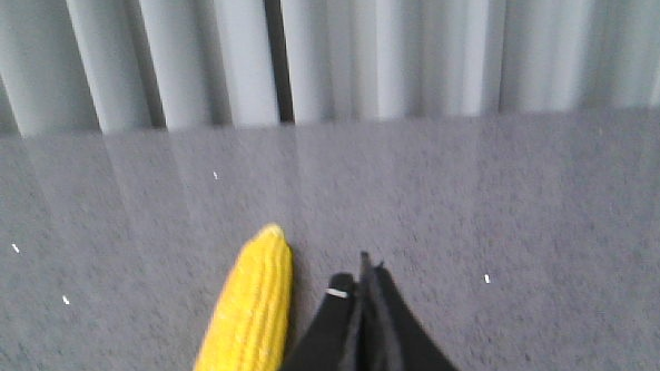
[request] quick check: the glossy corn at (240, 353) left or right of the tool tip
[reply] Left!
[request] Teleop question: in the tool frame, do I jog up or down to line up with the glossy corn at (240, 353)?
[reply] Down.
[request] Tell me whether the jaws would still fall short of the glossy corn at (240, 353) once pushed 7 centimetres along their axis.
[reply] Yep.
